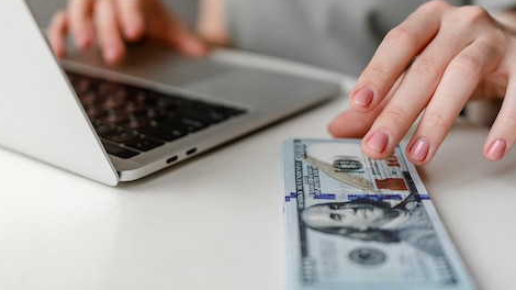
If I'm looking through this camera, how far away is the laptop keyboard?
The camera is 54.8 centimeters from the laptop keyboard.
